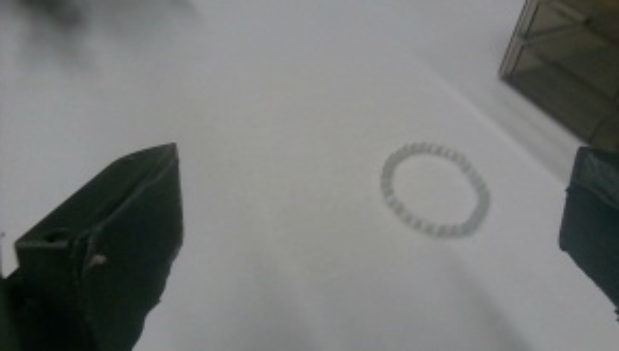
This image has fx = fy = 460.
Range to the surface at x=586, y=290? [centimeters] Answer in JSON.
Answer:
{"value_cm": 22}
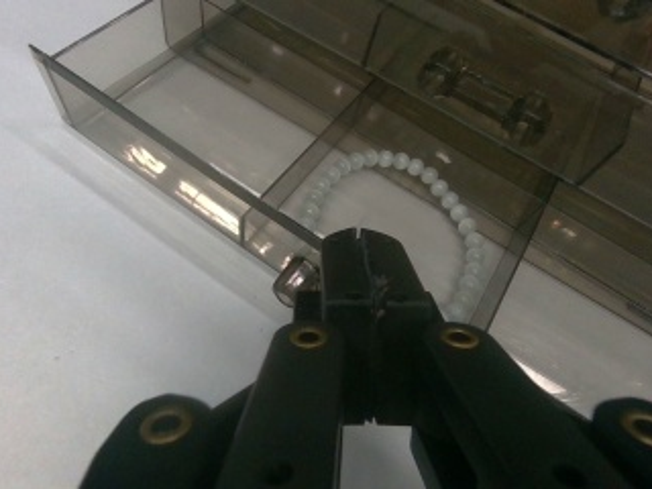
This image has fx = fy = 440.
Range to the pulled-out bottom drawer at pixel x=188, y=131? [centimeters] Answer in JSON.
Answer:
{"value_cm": 16}
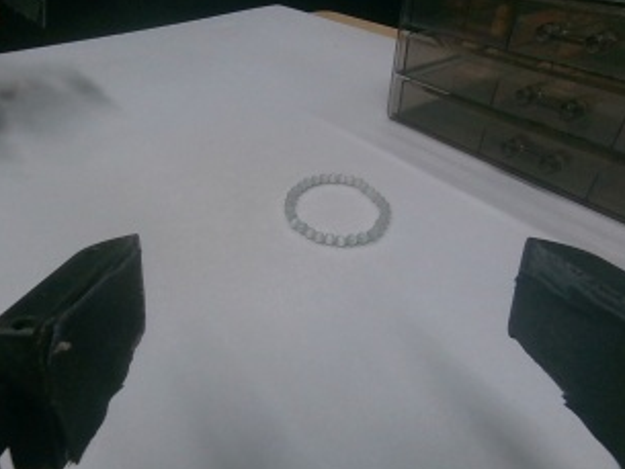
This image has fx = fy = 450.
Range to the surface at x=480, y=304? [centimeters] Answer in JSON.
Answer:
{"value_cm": 21}
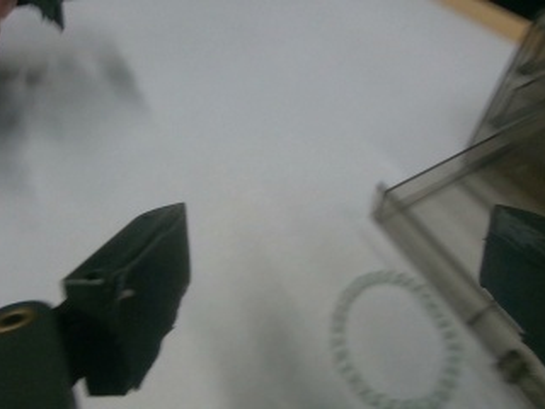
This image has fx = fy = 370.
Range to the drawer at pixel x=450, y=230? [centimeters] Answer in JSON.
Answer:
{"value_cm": 21}
